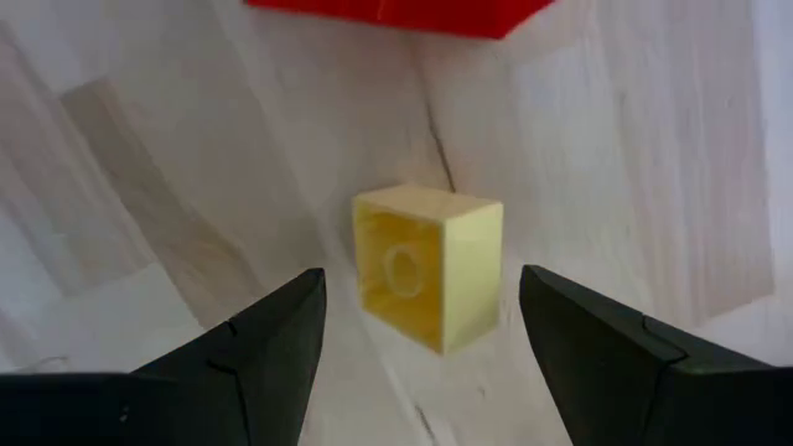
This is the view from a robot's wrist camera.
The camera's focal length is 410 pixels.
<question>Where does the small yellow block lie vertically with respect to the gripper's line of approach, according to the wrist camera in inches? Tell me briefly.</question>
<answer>Target offset 0.7 inches up.</answer>
